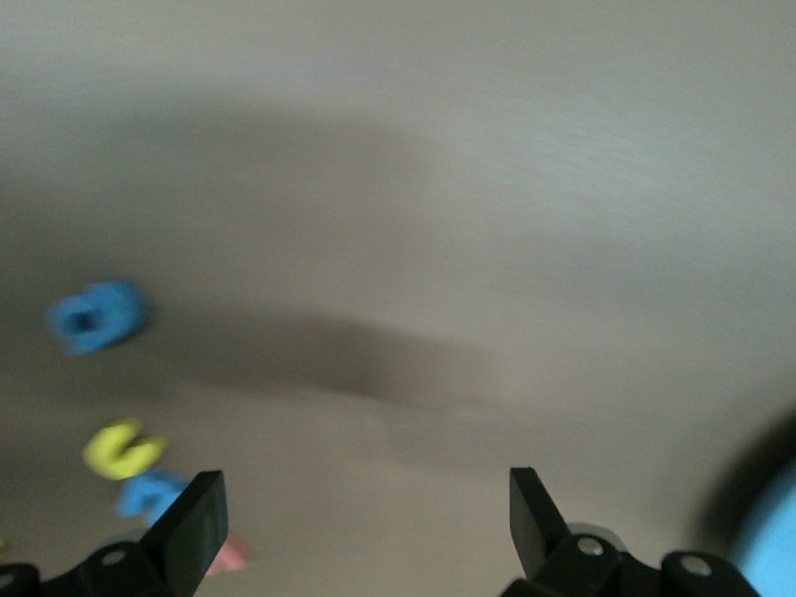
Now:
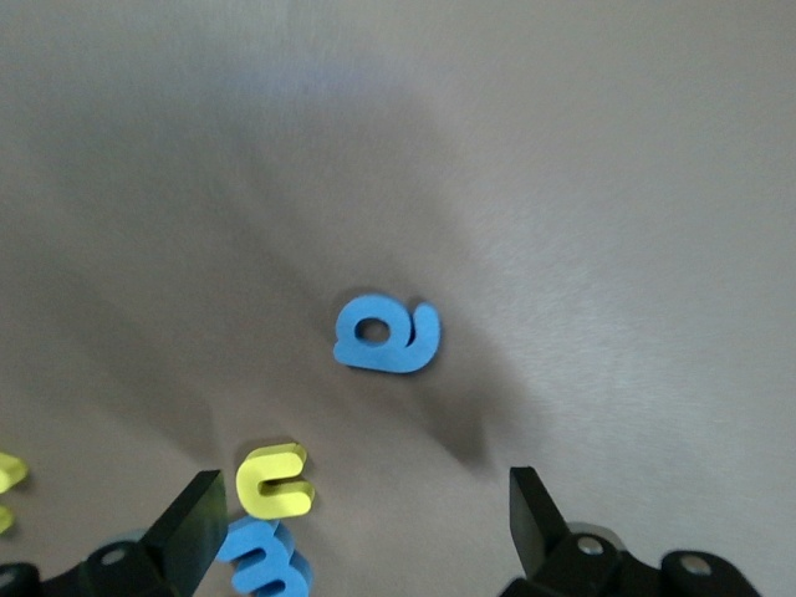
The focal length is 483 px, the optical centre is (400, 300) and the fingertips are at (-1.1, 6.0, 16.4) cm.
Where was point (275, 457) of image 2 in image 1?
[115, 429]
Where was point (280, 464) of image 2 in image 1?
[118, 436]
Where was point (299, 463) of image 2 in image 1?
[134, 428]
